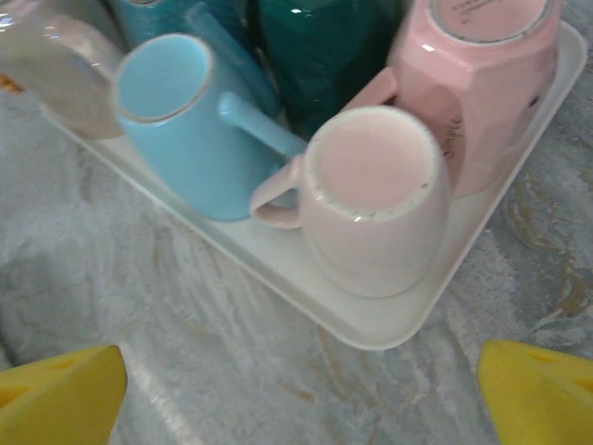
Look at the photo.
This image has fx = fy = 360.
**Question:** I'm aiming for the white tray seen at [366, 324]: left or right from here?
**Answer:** right

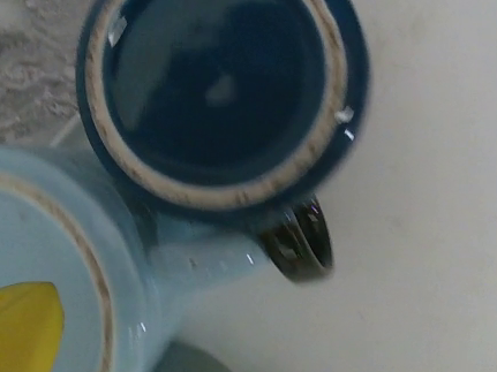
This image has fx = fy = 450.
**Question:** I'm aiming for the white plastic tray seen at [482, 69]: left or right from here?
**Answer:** right

